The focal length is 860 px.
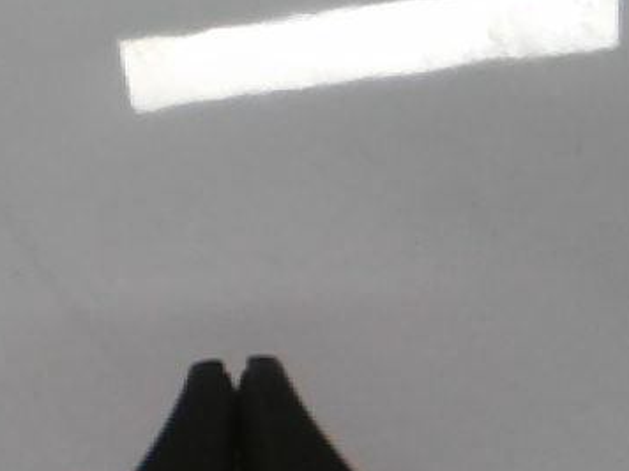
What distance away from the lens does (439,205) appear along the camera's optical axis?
0.197 m

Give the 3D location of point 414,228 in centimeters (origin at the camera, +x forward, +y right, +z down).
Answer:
(19.6, 2.2, -0.2)

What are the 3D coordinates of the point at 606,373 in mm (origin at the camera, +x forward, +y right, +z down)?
(187, 60, 28)

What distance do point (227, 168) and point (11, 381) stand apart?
68 mm

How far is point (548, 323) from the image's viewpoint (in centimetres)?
19.0

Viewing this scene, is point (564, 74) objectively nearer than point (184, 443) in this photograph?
No

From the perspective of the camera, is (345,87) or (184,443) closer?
(184,443)

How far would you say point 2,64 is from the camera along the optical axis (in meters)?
0.209

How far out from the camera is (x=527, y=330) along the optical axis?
0.622 ft

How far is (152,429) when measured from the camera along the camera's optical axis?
0.613 feet

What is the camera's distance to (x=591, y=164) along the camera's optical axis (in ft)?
0.649

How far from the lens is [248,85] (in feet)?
0.672

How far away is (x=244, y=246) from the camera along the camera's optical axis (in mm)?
196

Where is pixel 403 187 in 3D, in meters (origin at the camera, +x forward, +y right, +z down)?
(0.198, 0.020, -0.011)

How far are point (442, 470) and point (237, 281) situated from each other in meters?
0.058

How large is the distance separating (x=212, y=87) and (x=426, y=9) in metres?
0.054

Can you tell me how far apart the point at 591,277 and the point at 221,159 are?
0.085m

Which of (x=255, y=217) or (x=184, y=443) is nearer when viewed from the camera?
(x=184, y=443)

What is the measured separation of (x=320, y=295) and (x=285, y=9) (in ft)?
0.232

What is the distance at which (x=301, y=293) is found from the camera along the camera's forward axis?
0.193 metres

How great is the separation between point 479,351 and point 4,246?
0.110 m
